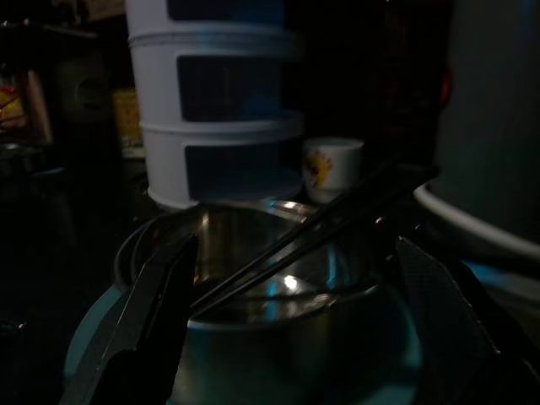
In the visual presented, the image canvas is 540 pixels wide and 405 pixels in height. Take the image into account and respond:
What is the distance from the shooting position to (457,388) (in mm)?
74

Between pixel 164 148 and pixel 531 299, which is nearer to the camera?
pixel 531 299

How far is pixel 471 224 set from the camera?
300mm

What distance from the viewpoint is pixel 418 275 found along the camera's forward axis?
94mm

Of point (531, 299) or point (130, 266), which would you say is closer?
point (130, 266)

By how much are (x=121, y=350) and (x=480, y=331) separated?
7.0cm

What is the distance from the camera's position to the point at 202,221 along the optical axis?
248 millimetres

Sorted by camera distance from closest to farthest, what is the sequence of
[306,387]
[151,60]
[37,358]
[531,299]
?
[306,387] → [37,358] → [531,299] → [151,60]

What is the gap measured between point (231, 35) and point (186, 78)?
0.07 meters

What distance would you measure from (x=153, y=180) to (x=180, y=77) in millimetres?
142

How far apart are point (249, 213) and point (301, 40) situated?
0.28 metres

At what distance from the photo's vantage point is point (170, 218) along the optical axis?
0.771ft

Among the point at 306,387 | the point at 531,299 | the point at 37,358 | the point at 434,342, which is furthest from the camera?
the point at 531,299

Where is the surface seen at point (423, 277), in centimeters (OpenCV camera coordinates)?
(4.2, 2.2, 9.2)

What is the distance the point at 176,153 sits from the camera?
41.6cm

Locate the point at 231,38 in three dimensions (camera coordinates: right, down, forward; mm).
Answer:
(-42, -176, 377)

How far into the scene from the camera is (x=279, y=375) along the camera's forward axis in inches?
6.17

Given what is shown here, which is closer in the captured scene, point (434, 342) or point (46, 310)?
point (434, 342)

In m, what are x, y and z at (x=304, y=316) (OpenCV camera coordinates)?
(0.015, 0.051, 0.143)

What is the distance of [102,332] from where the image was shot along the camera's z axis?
0.07 m

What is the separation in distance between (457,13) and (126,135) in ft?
2.00

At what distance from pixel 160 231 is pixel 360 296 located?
136 mm

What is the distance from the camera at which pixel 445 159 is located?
34.6 cm
